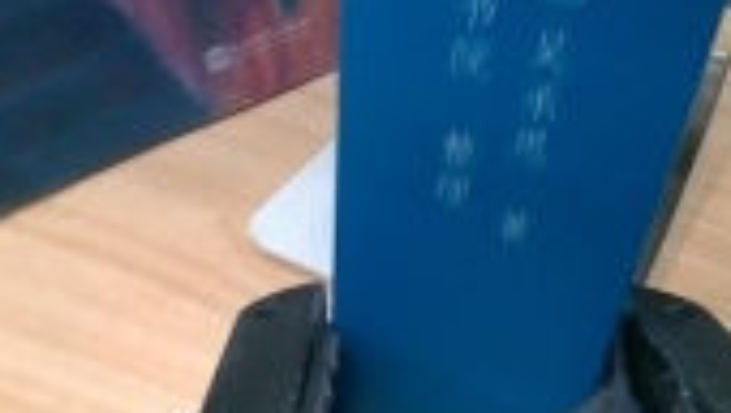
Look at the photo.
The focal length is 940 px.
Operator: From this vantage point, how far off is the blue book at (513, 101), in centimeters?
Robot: 7.5 cm
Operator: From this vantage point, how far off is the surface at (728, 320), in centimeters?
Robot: 18.8 cm
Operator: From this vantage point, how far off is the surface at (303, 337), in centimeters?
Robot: 8.8 cm
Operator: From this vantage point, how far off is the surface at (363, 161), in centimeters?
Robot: 8.1 cm
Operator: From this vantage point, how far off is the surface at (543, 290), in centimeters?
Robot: 8.4 cm
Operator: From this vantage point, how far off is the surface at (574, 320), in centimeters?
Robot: 8.5 cm
